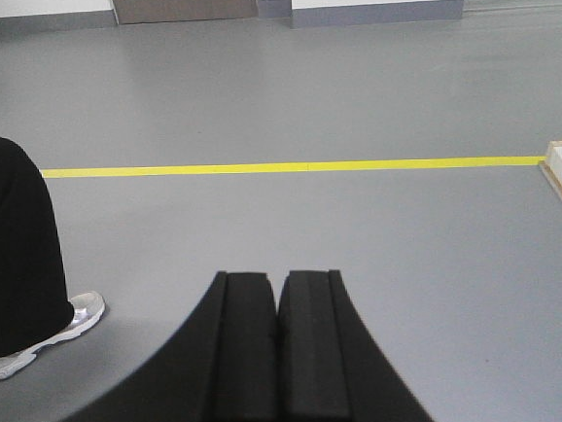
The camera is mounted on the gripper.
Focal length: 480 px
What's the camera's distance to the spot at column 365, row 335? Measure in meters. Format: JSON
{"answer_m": 0.115}

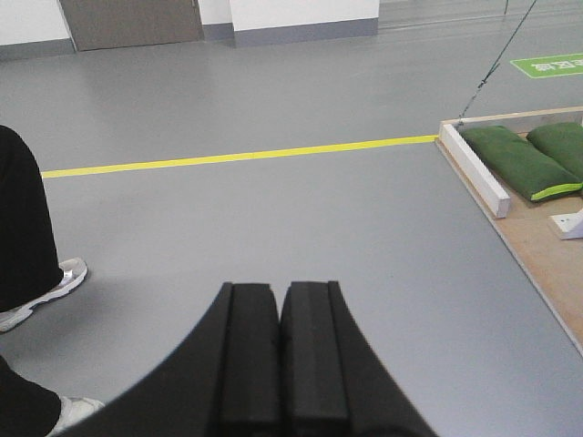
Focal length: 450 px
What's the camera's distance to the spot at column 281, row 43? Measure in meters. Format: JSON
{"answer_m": 3.062}

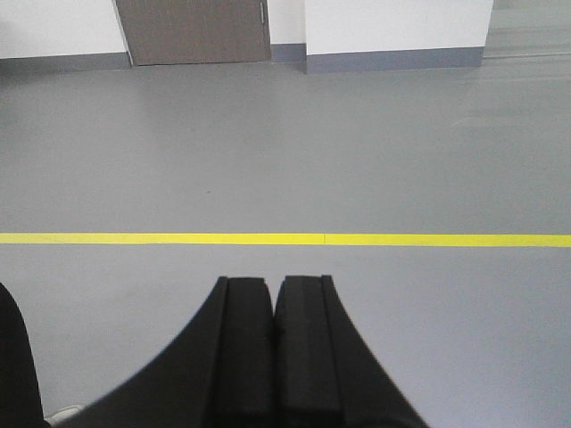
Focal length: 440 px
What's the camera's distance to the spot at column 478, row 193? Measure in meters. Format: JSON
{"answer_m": 1.533}

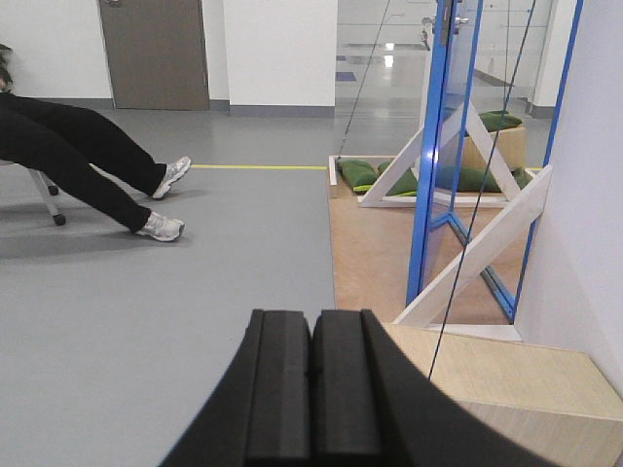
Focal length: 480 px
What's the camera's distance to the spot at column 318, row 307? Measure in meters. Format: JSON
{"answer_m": 1.737}

